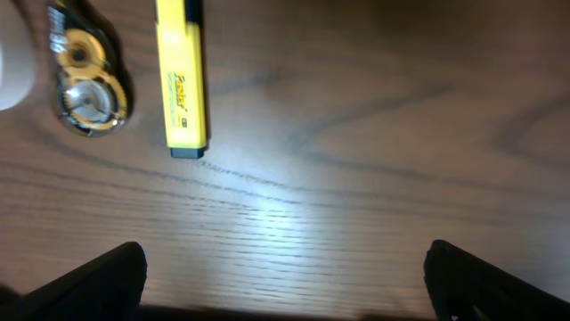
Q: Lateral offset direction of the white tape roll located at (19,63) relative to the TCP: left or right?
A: Left
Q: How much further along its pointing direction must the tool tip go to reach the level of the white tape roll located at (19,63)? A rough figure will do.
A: 5 inches
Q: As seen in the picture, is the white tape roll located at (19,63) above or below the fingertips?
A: Above
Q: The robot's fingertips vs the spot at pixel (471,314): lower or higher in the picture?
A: Higher
